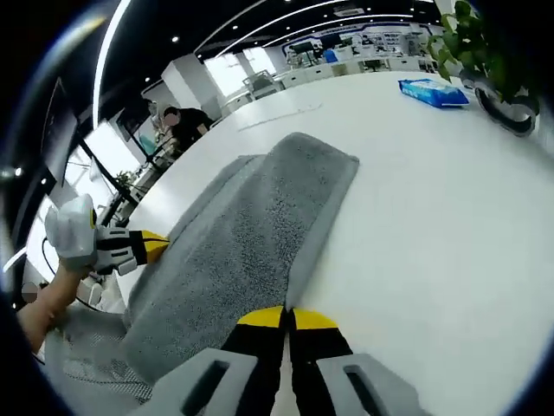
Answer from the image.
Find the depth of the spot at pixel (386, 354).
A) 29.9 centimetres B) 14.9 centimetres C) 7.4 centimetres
C
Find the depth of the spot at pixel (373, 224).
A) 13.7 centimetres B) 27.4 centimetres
A
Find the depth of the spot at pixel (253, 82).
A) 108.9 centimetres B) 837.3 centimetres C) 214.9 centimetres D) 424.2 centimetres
C
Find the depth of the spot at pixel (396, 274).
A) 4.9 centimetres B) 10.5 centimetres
B
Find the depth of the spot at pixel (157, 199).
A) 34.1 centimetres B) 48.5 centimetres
B
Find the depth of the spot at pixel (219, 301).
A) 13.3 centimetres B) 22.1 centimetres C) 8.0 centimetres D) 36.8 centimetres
A
